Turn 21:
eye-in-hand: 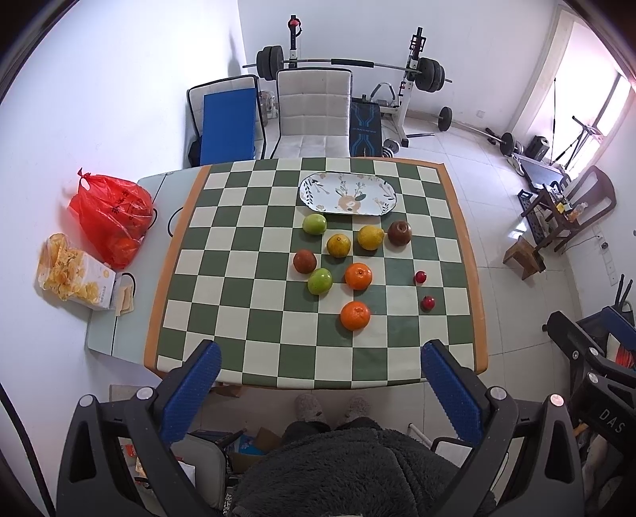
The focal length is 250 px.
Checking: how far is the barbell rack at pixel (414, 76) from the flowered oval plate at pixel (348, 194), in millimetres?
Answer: roughly 1733mm
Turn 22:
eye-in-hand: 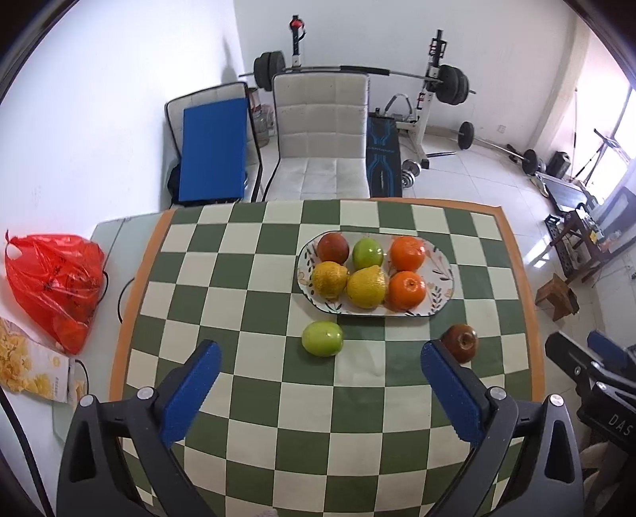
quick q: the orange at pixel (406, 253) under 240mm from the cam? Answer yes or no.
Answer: no
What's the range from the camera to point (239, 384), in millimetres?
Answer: roughly 343mm
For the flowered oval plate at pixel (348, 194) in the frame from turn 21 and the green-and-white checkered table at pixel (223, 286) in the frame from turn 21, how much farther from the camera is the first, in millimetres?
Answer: roughly 111mm
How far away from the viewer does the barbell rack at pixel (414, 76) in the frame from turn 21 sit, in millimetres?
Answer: roughly 1449mm
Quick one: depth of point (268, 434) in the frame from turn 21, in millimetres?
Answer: roughly 968mm
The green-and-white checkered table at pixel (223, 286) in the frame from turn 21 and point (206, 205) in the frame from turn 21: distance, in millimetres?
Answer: roughly 287mm
